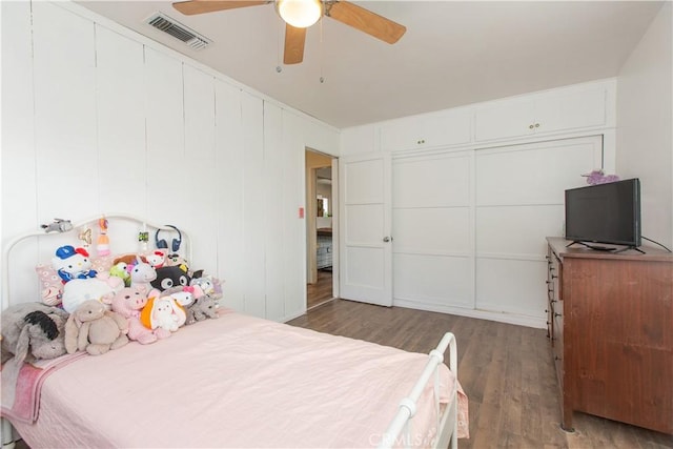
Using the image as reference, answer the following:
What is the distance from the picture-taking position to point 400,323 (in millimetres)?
3432

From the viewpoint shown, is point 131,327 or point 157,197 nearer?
point 131,327

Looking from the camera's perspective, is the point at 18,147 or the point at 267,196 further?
the point at 267,196

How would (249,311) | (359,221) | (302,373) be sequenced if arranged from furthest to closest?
1. (359,221)
2. (249,311)
3. (302,373)

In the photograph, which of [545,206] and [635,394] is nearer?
[635,394]

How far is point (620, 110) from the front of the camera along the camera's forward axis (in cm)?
271

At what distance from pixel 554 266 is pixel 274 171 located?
9.05 ft

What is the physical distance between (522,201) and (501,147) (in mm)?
660

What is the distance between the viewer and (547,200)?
3.21 m

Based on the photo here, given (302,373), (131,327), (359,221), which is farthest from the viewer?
(359,221)

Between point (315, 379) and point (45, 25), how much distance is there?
2.46 meters

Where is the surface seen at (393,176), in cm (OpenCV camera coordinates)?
(80, -67, 414)

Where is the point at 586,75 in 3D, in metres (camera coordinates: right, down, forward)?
(2.33, -1.40, 2.78)

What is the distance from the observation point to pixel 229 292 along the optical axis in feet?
9.23

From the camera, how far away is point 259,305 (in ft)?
10.2

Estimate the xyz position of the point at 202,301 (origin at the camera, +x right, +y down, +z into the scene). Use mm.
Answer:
(-874, 500, 1938)

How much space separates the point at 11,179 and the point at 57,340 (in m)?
0.92

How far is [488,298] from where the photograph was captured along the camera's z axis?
3.57 metres

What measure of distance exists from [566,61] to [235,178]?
310 cm

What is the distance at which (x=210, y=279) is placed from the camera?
2131 mm

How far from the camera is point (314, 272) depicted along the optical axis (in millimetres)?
5535

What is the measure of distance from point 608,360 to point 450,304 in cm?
212

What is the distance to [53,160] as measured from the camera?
68.6 inches
